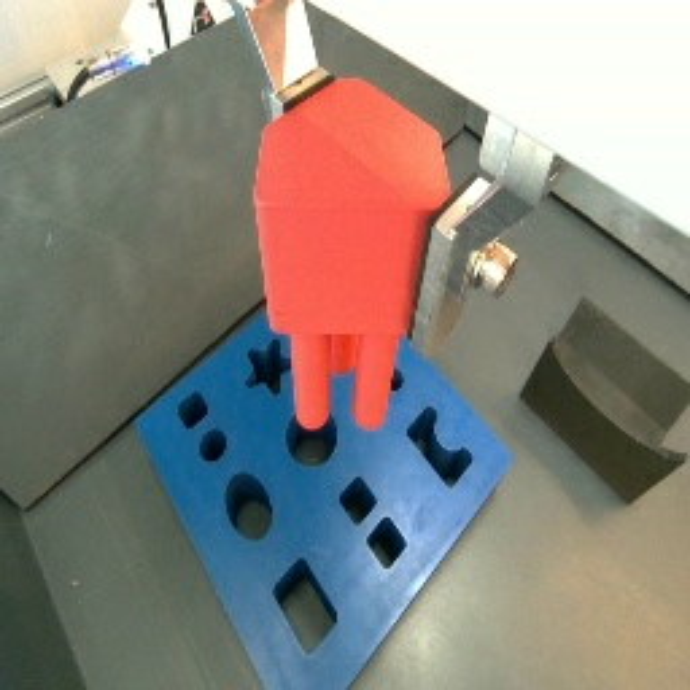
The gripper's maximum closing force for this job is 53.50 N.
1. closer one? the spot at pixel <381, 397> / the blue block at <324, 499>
spot at pixel <381, 397>
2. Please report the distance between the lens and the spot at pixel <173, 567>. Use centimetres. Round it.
35
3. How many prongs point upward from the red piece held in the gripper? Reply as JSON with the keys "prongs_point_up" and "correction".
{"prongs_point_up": false, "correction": "The prongs on the red piece point downward, not upward."}
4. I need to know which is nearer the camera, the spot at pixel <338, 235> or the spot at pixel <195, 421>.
spot at pixel <338, 235>
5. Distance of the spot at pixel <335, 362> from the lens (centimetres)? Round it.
20
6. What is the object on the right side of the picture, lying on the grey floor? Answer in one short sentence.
It is a dark block with a curved, scooped-out side.
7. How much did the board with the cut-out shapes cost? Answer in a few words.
Can't tell from the photo.
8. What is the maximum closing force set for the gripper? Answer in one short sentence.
The maximum closing force is 53.50 N.
